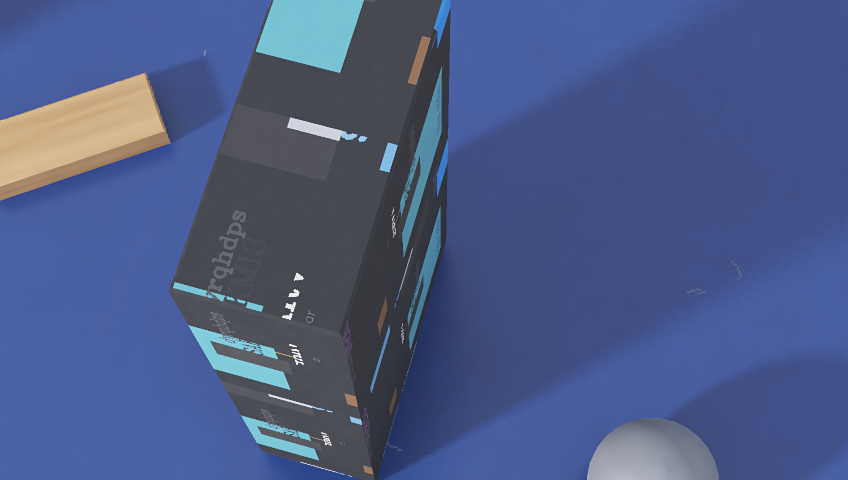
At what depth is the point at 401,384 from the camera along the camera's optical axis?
18.59 inches

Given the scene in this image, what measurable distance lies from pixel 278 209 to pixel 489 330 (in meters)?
0.186

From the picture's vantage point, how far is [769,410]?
1.574 feet

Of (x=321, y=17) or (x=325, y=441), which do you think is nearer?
(x=321, y=17)

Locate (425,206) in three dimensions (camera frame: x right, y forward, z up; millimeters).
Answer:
(0, 402, 9)

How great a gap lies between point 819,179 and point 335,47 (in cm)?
23.7

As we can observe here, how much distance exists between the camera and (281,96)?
1.060 ft

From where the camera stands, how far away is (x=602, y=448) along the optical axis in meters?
0.448

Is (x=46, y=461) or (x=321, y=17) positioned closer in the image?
(x=321, y=17)

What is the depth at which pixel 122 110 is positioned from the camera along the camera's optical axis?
50.3cm

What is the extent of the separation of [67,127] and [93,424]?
0.101 metres

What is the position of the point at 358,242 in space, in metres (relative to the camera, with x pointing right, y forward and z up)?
(-0.014, 0.312, -0.001)

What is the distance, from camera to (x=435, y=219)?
17.34 inches

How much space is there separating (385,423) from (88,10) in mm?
190

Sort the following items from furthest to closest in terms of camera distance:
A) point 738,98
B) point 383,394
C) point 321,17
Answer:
1. point 738,98
2. point 383,394
3. point 321,17

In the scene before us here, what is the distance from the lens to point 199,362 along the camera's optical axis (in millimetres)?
486

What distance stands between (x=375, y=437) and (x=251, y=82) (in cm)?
14.4

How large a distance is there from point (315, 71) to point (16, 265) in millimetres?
211

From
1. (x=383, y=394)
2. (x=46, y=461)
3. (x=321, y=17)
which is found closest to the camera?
(x=321, y=17)

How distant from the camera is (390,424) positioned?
1.543 ft

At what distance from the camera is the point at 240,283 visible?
30.9 centimetres

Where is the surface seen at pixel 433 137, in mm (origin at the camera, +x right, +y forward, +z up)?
(2, 377, 26)
